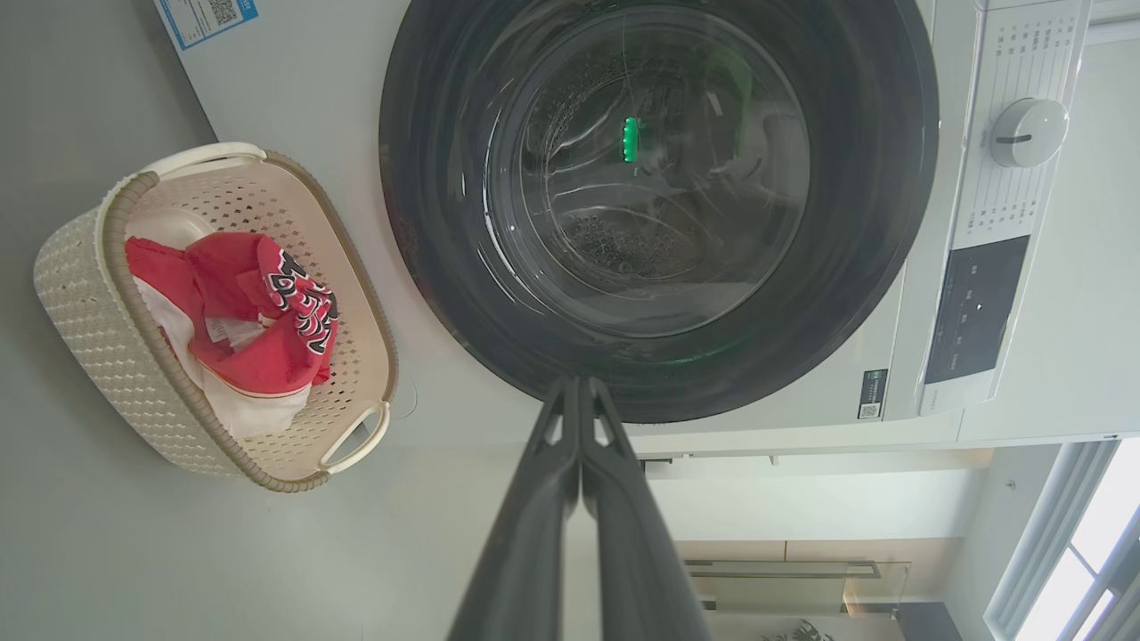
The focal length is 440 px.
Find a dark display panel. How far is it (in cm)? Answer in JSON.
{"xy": [971, 312], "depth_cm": 37.3}
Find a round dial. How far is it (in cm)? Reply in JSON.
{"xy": [1029, 133], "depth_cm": 29.8}
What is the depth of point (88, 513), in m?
0.32
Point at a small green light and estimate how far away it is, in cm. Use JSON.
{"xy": [631, 140], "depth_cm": 42.1}
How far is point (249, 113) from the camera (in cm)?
42.3
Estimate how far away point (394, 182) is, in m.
0.39
